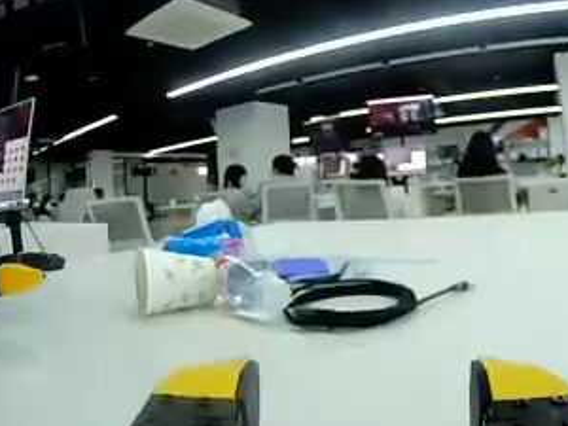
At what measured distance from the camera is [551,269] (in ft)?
1.384

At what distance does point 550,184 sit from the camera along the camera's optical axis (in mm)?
2555

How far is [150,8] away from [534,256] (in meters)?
3.841

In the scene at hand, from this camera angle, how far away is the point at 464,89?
4.778 meters

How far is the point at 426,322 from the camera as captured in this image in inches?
13.16

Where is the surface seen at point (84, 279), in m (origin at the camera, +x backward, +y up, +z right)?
(-0.647, -0.119, -0.357)

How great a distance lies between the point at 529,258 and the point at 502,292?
169 millimetres

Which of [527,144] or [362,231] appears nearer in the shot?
[362,231]

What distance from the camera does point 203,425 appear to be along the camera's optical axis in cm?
8.4

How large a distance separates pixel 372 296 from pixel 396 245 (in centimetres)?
36.0

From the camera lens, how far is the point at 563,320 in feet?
0.888

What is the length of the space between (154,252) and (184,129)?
517.8 centimetres

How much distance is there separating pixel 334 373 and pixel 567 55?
5.689 metres

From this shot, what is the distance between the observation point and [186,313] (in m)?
0.439

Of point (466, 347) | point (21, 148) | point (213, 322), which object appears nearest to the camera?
point (466, 347)

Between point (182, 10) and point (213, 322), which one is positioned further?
point (182, 10)

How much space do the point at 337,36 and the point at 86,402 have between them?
15.332ft

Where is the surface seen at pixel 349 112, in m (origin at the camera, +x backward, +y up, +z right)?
(-5.101, 1.308, 0.837)

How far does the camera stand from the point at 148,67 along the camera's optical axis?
15.895 ft

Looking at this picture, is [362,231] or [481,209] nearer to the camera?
[362,231]

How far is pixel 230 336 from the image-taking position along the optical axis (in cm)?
36.0

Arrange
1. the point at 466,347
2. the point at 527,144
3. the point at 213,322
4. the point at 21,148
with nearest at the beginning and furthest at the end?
the point at 466,347 < the point at 213,322 < the point at 21,148 < the point at 527,144

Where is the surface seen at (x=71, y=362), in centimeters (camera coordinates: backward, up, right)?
(-29.6, -12.8, -18.8)
